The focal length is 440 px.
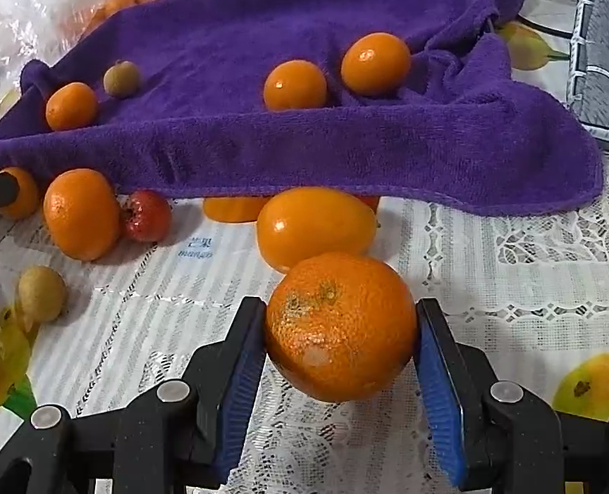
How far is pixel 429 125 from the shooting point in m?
0.15

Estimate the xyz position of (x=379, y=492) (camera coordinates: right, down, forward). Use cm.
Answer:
(1.9, 7.0, 10.7)

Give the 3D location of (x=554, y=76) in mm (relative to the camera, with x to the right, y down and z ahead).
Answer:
(143, -96, 205)

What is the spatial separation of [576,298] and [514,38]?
0.20m

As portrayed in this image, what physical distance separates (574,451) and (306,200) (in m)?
0.11

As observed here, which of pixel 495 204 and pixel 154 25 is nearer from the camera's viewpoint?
pixel 495 204

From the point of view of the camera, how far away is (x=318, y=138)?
0.17 metres

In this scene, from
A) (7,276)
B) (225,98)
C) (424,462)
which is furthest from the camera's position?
(225,98)

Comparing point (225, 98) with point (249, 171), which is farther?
point (225, 98)

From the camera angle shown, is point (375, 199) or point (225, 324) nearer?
point (225, 324)

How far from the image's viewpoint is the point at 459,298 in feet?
0.46

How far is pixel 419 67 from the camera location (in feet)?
0.71

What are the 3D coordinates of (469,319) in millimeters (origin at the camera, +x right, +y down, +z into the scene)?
(54, 25, 135)

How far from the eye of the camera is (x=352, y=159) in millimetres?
169

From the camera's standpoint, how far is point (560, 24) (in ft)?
0.78

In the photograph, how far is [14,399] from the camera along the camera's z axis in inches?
5.94

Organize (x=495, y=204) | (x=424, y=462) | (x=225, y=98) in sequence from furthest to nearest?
(x=225, y=98) > (x=495, y=204) > (x=424, y=462)

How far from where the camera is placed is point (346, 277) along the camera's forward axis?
10.9 cm

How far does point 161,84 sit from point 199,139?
136mm

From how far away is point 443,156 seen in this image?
0.15 meters

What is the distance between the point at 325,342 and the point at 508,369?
6.2 centimetres

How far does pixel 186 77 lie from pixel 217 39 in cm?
6.1

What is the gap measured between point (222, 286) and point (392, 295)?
0.08 meters
